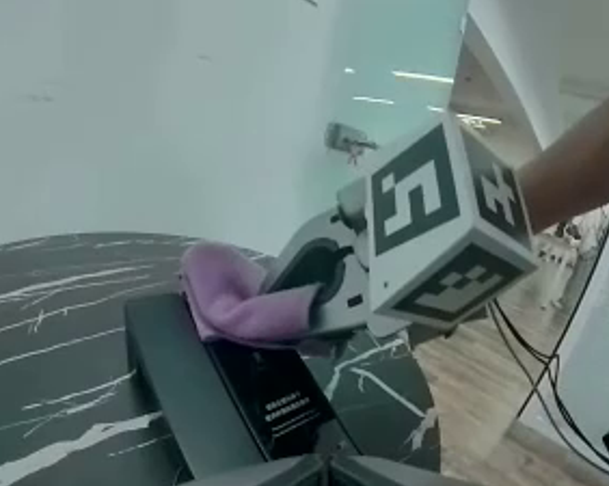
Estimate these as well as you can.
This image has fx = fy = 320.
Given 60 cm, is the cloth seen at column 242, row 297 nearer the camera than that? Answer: Yep.
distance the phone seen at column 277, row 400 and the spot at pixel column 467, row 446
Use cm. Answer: 120.5 cm.
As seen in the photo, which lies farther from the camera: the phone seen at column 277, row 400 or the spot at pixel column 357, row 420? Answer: The spot at pixel column 357, row 420.
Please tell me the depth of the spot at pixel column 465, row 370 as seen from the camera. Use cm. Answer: 151.2 cm.
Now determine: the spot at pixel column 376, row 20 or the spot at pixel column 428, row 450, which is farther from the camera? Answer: The spot at pixel column 376, row 20.
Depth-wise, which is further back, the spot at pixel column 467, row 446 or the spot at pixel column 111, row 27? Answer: The spot at pixel column 467, row 446.
